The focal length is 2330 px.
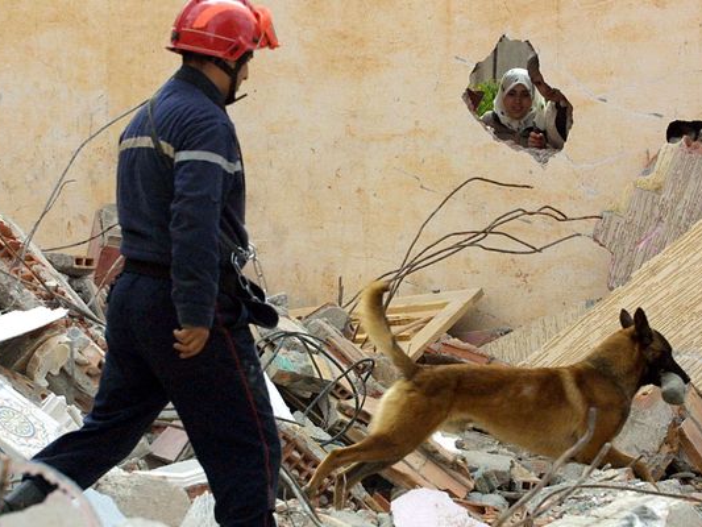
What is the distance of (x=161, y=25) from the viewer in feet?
58.0

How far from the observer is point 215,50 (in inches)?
271

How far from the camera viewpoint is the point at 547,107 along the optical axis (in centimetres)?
1748

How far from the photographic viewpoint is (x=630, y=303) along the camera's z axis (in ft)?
46.2

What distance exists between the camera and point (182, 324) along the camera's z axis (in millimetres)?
6481

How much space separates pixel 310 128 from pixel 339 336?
11.9 feet

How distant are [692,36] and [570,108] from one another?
107cm

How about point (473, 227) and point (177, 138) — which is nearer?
point (177, 138)

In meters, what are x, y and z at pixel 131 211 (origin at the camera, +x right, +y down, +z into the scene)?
(-0.65, -0.15, 6.86)

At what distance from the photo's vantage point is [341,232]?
1748 centimetres

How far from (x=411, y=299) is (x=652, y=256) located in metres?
2.01

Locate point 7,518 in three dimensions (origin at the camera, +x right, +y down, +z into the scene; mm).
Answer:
(-561, 416, 3796)

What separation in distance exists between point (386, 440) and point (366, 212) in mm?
7197

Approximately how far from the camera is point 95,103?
707 inches

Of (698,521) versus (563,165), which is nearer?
(698,521)

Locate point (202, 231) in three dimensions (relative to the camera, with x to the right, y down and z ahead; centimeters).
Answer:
(-41, -9, 643)

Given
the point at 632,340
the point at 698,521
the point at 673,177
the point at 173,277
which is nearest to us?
the point at 173,277

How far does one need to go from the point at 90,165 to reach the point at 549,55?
152 inches

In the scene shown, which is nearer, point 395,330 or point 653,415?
point 653,415

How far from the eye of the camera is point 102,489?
8.37 m

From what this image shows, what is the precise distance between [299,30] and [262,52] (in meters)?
0.32

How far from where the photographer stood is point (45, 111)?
59.2ft

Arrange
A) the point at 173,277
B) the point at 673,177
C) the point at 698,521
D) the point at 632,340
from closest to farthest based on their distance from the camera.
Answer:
the point at 173,277 < the point at 698,521 < the point at 632,340 < the point at 673,177
